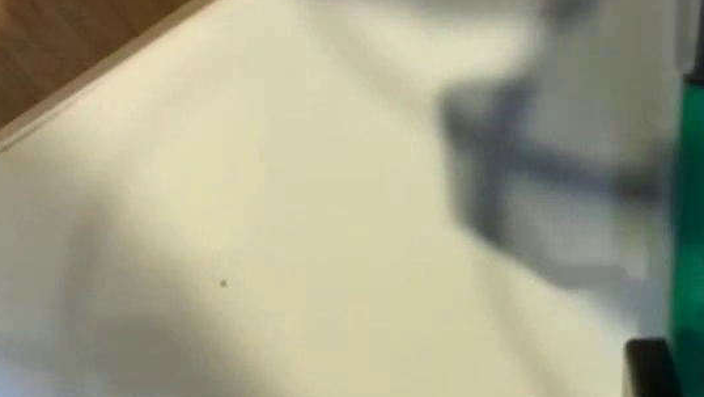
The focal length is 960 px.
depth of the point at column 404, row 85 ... 0.171 meters
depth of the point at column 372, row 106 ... 0.174 meters
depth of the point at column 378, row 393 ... 0.207 meters
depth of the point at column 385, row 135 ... 0.176 meters
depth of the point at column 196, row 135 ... 0.184 meters
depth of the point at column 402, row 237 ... 0.186 meters
